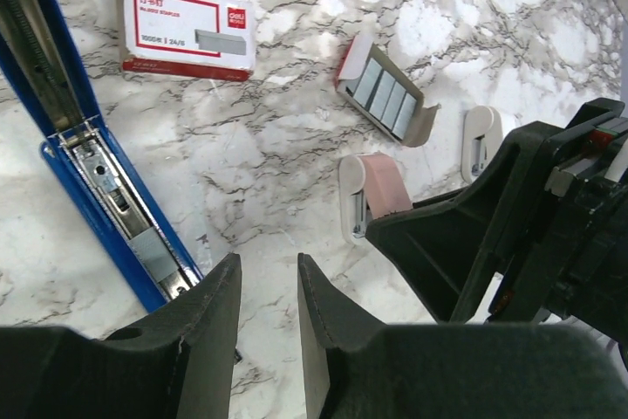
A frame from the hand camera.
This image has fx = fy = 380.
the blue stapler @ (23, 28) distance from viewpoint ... 111 mm
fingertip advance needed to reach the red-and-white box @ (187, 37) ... 109 mm
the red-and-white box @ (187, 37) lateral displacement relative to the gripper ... left 42 mm
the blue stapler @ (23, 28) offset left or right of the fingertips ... left 71 mm
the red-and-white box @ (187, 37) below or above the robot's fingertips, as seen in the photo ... above
